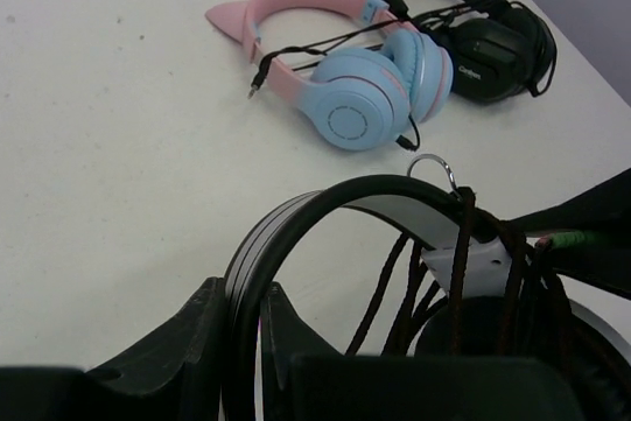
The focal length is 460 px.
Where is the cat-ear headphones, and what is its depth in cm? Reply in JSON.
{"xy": [363, 96], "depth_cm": 34.9}
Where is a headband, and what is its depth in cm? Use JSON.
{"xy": [238, 20], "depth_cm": 42.3}
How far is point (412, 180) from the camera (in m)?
0.164
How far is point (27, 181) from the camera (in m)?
0.325
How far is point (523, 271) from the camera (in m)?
0.179
